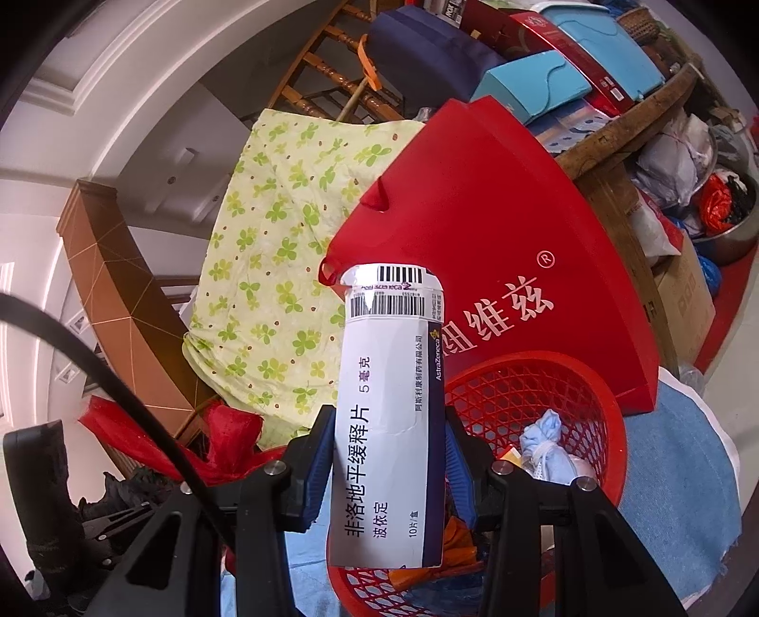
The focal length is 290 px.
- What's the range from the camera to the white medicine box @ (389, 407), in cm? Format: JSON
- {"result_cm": 10.1}
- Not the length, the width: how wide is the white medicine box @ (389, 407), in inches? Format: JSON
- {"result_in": 1.6}
